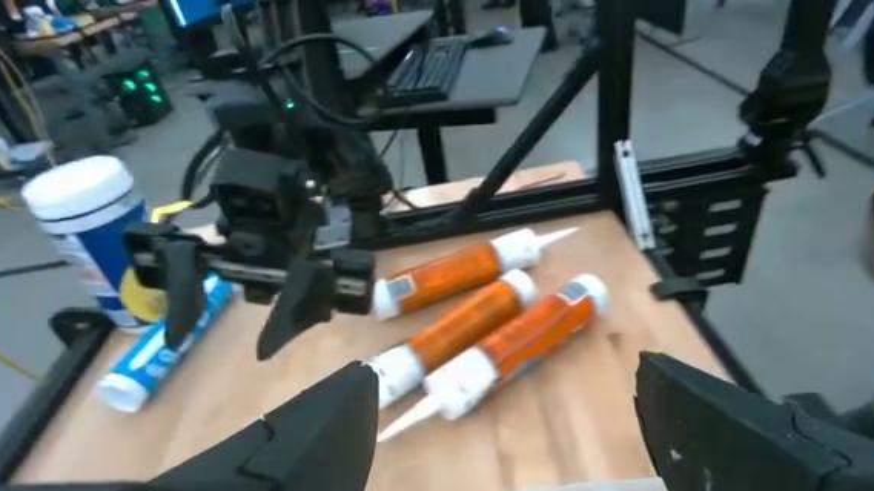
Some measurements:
* **gripper approach distance the orange sealant tube at (495, 361):** 327 mm
